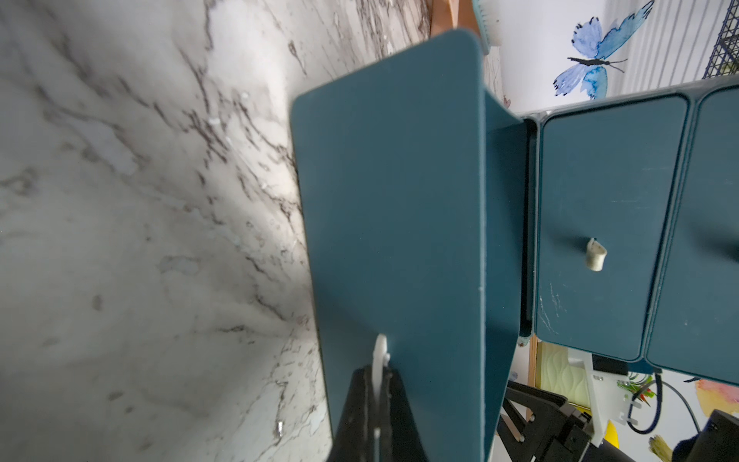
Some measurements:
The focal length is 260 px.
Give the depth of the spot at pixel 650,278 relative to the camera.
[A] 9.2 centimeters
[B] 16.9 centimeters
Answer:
B
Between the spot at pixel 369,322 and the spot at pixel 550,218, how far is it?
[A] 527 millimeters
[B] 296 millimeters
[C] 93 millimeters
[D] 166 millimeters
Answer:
D
